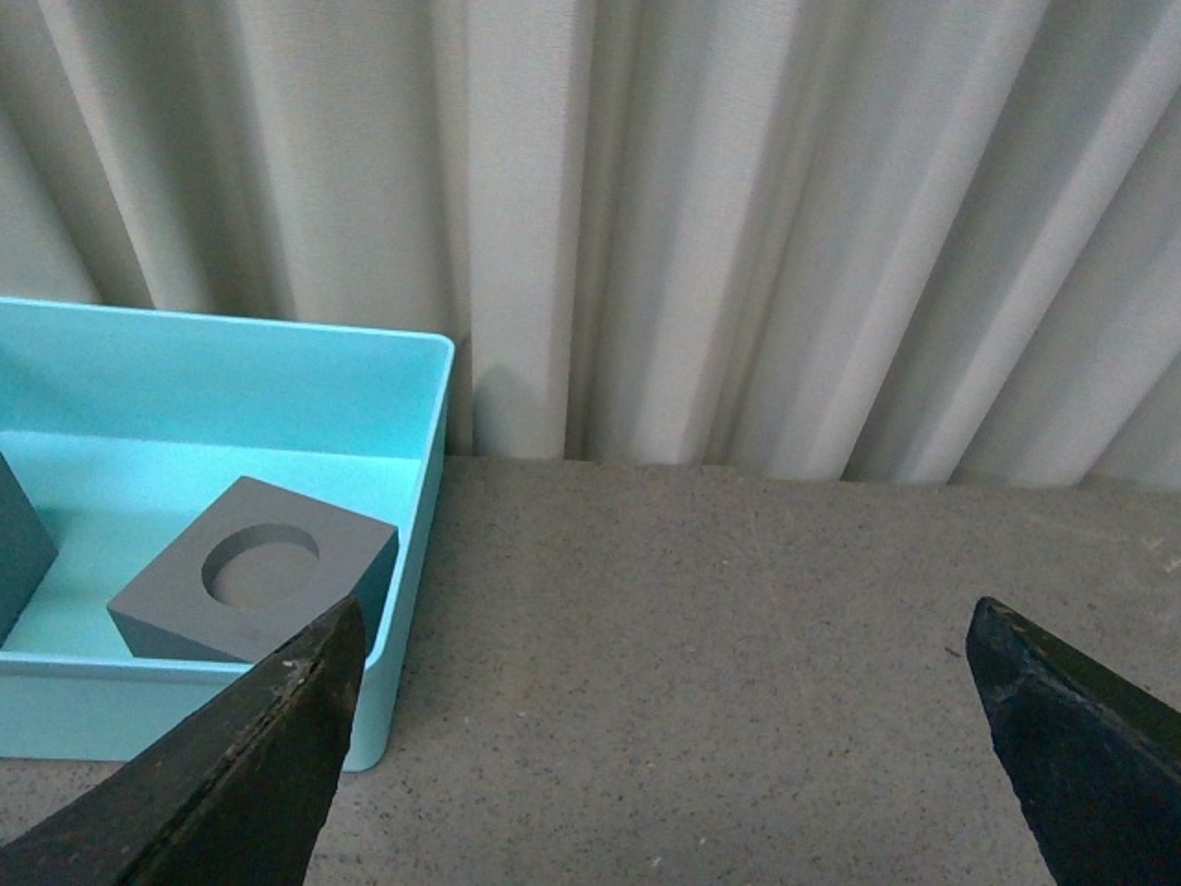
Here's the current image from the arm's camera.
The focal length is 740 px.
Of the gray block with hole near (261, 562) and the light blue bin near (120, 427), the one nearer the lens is the gray block with hole.
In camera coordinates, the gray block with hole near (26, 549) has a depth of 0.393 meters.
